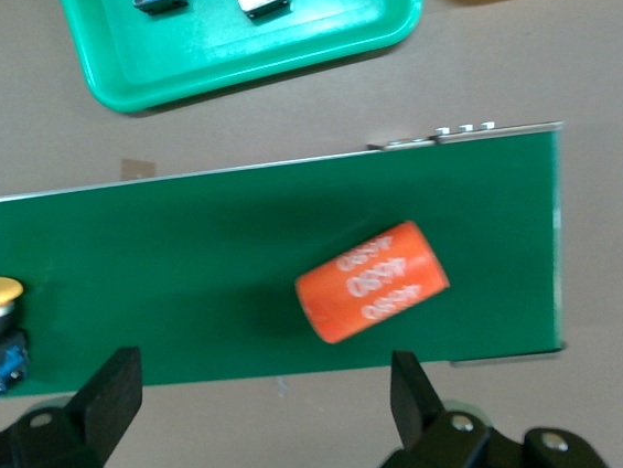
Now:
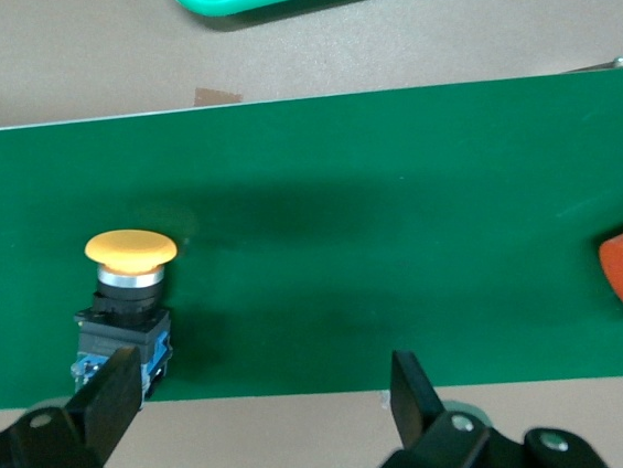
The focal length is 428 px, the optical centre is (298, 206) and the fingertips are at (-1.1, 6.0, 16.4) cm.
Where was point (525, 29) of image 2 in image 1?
[362, 107]
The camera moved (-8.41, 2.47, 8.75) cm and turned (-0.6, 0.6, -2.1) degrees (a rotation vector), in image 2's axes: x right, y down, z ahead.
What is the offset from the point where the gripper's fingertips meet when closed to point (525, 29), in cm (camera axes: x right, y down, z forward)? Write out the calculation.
Match in image 1: (362, 107)
Lens distortion: small
Without the rotation = (362, 107) rotated by (0.6, -0.6, 2.1) degrees = (361, 105)
Shift in x = 361 − 525 = -164 px
Pixels from centre = 361 − 298 = 63 px
Depth = (focal length × move right − pixels from centre × move ahead) / shift = (428 × (-8.41) − 63 × 8.75) / (-164) = (-3599.48 − 551.25) / (-164) = -4150.73 / (-164) = 25.3 cm
Right of the camera ≈ 13.6 cm
Down from the camera ≈ -10.6 cm
Offset = (right, down, depth) − fingertips = (13.6, -10.6, 25.3) − (-1.1, 6.0, 16.4) = (14.7, -16.6, 8.9) cm
Between the fingers? no
